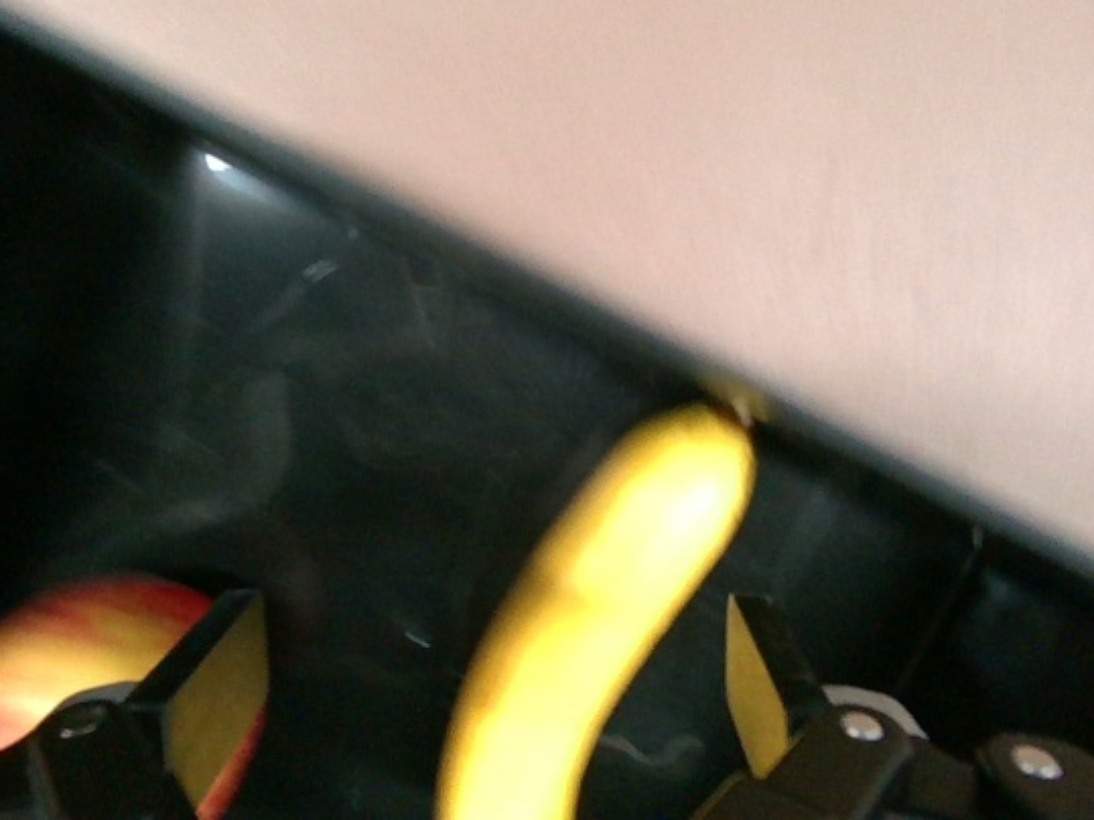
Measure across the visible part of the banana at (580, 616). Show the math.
True span ≈ 4.1 cm
Endpoints: (519, 581), (646, 654)
Span in the image = sqrt((646 - 519)^2 + (654 - 581)^2) = 146 px
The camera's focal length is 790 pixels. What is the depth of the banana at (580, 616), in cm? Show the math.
Distance = focal length * true span / span in the image = 790 * 4.1 / 146 = 22.2 cm
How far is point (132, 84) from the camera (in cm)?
23.4
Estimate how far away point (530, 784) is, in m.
0.21
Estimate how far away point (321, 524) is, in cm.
24.8
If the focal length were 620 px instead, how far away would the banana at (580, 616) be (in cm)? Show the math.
Distance = focal length * true span / span in the image = 620 * 4.1 / 146 = 17.4 cm
